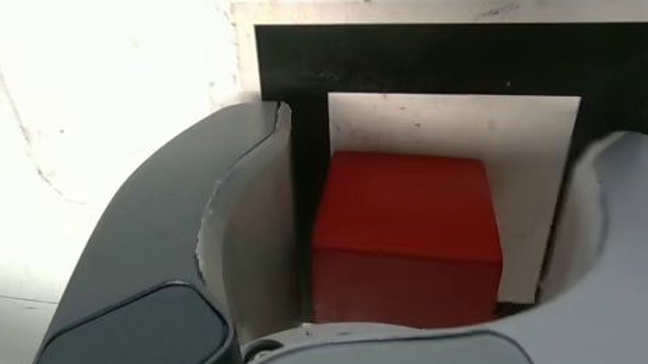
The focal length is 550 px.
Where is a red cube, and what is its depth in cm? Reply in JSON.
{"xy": [407, 252], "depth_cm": 11.6}
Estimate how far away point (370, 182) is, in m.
0.14
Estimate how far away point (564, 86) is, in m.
0.13
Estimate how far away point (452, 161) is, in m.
0.14
